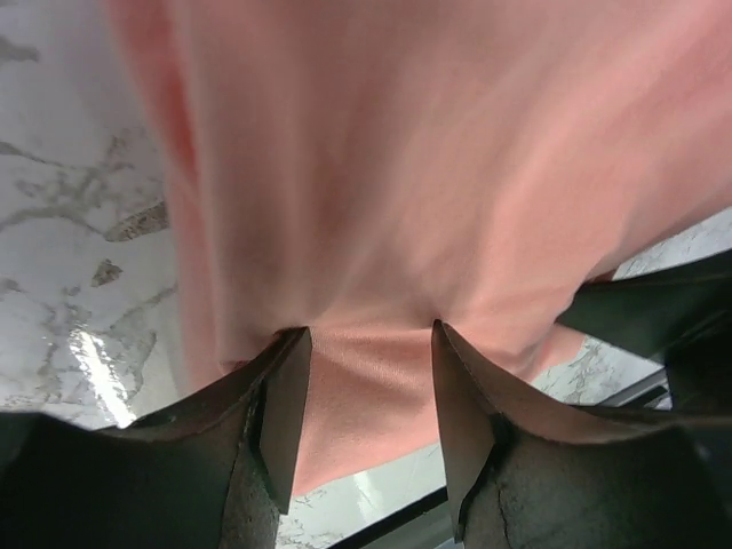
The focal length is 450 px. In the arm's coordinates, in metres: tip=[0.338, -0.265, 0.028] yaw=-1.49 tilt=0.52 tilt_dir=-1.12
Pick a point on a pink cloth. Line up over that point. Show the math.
Pink cloth: pixel (390, 166)
Spot straight below the gripper: (356, 317)
Offset right in the image: about 0.013 m
Offset up in the image: about 0.053 m
Image right, in the arm's axes = (cos(yaw), sin(yaw)) = (cos(-1.49), sin(-1.49)) = (0.081, -0.997)
Image up, in the arm's axes = (-sin(yaw), cos(yaw)) = (0.997, 0.081)
Move = offset right * image right + offset up * image up = 0.013 * (0.081, -0.997) + 0.053 * (0.997, 0.081) = (0.054, -0.009) m
Goal = tip + move = (0.338, -0.265) + (0.054, -0.009) = (0.392, -0.274) m
Length of the move = sqrt(0.054^2 + (-0.009)^2) = 0.055 m
Lined up before the move (within 0.02 m)? 0.055 >= 0.02, so no
